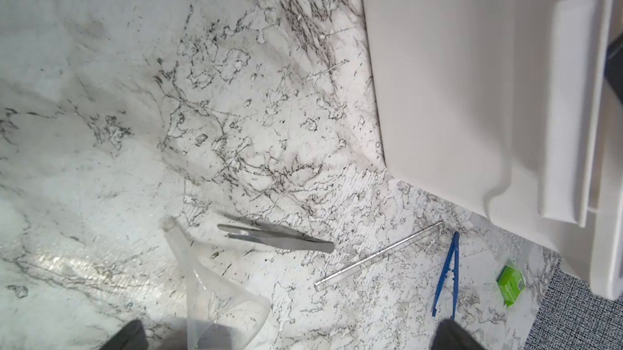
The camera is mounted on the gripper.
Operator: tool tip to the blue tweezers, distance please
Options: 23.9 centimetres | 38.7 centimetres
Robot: 38.7 centimetres
